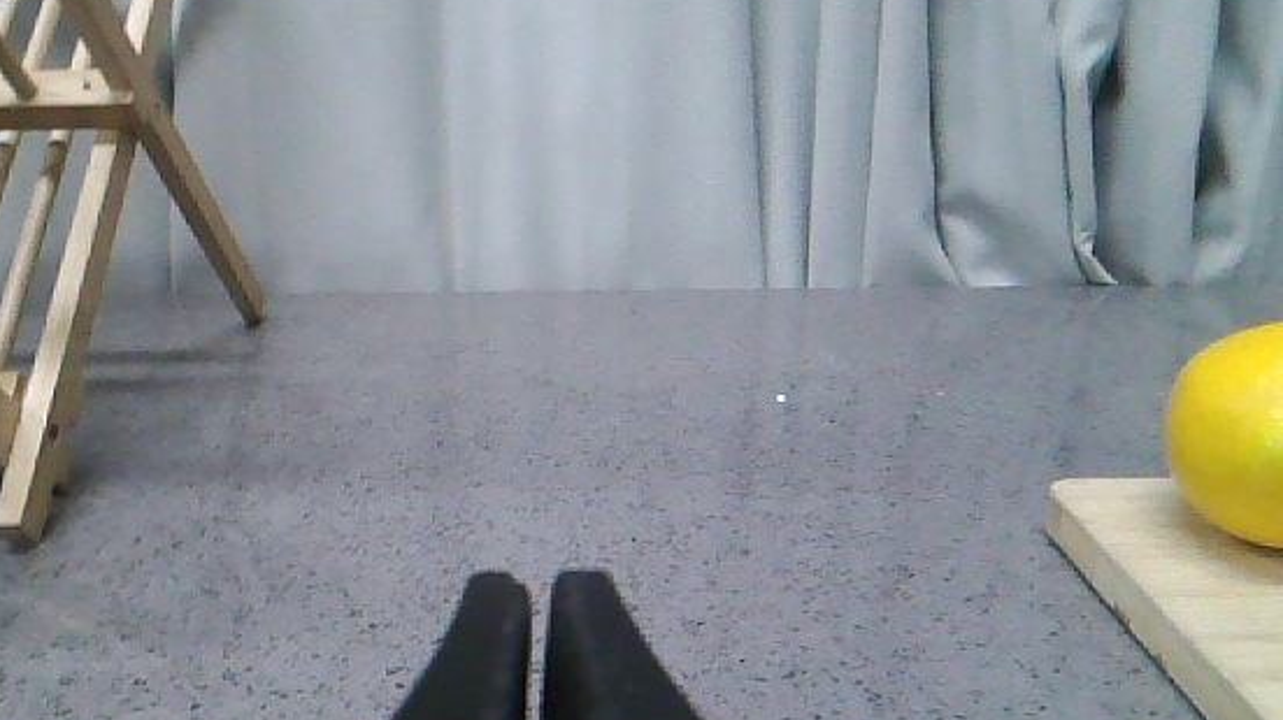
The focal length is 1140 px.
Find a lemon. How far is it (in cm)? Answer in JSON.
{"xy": [1223, 419], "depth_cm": 31.4}
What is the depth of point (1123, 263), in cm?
70.0
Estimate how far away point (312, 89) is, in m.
0.682
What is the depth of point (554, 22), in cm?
67.3
